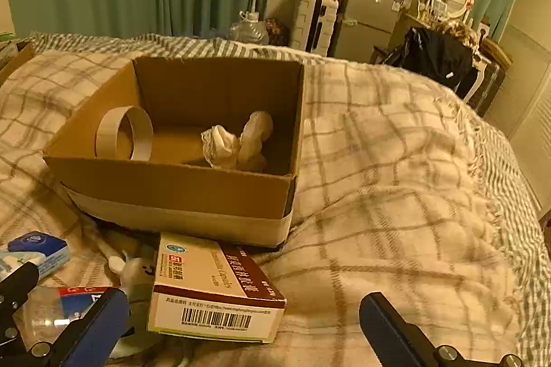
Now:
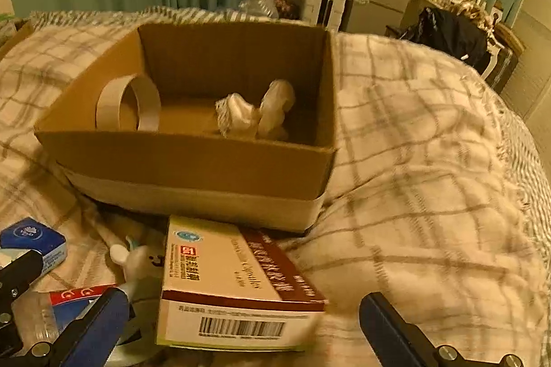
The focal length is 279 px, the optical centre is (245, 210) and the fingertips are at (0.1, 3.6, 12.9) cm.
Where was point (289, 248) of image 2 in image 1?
[263, 262]
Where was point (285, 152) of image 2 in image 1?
[255, 180]
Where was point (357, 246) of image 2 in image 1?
[321, 258]
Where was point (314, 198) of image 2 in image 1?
[281, 218]
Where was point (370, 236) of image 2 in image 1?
[333, 250]
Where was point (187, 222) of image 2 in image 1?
[175, 238]
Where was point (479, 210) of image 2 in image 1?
[439, 225]
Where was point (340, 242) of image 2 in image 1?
[307, 256]
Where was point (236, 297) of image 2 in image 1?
[211, 293]
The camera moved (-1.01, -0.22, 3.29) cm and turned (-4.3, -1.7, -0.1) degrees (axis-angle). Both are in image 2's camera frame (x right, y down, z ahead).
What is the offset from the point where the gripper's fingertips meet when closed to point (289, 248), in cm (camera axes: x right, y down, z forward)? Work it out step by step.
Match in image 1: (263, 262)
Lens distortion: small
With the camera's turn undone = (263, 262) rotated by (4.3, 1.7, 0.1) degrees = (271, 241)
Parallax in x = 271 - 289 = -18 px
Pixels from centre = 271 - 245 = 26 px
Depth = (focal length * move right - pixels from centre * move ahead) / parallax = (279 * (-1.01) - 26 * 3.29) / (-18) = (-281.79 - 85.54) / (-18) = -367.33 / (-18) = 20.4 cm
Right of the camera = (x - centre x) * depth / focal length = (289 - 245) * 20.4 / 279 = 3.2 cm
Down from the camera = (y - centre y) * depth / focal length = (248 - 210) * 20.4 / 279 = 2.8 cm
From the fingertips = (right, down, depth) - fingertips = (3.2, 2.8, 20.4) - (0.1, 3.6, 12.9) = (3.1, -0.8, 7.5) cm
Is that point where the fingertips would close? no
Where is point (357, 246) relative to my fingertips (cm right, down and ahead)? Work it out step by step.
Match in image 1: (321, 258)
Lens distortion: too large to triangulate
Depth: about 17.5 cm
Right of the camera: about 7.6 cm
Down from the camera: about 2.4 cm
From the fingertips = (right, down, depth) - fingertips = (7.6, 2.4, 17.5) - (0.1, 3.6, 12.9) = (7.5, -1.2, 4.6) cm
Is that point where the fingertips would close? no
